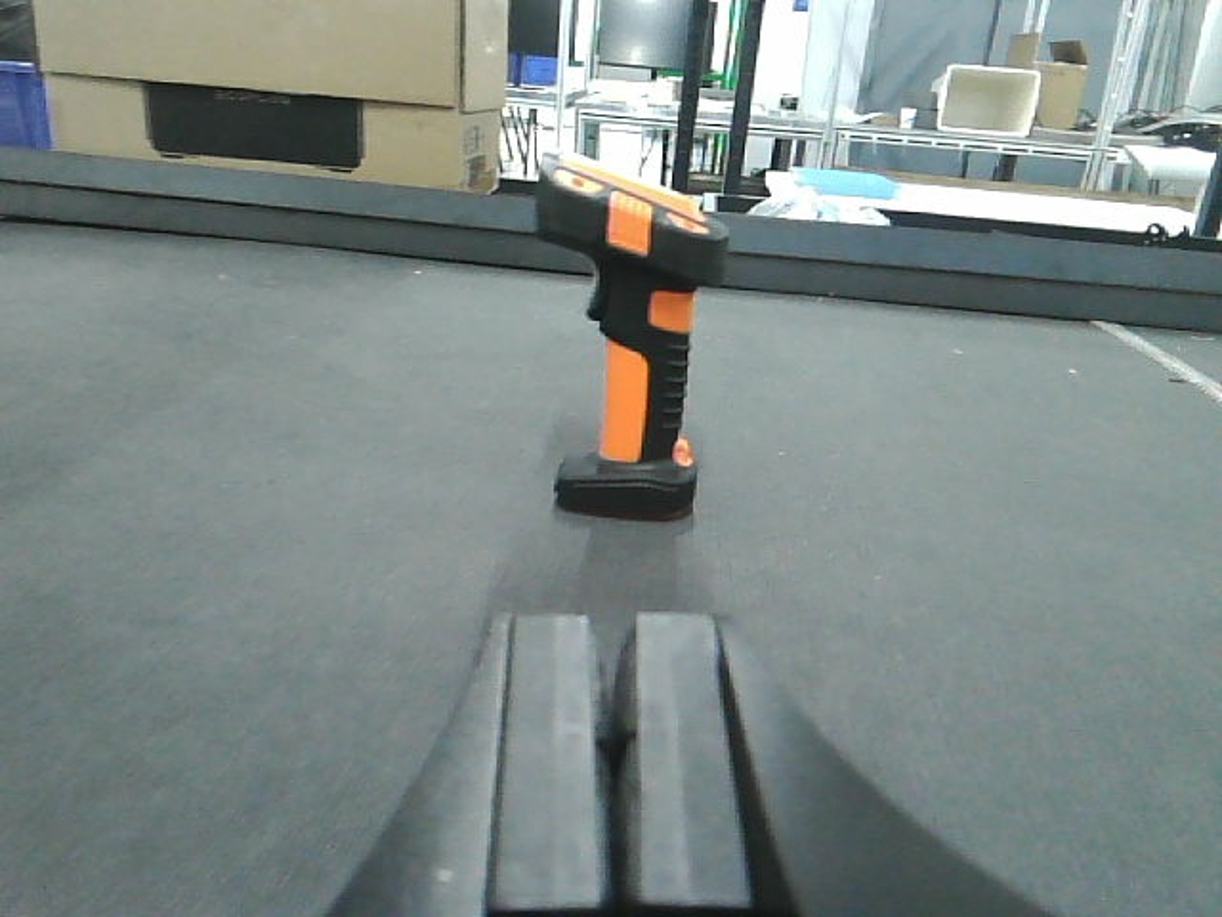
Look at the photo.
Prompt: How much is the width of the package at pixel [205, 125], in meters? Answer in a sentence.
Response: Measured across, the package at pixel [205, 125] comes to 0.083 meters.

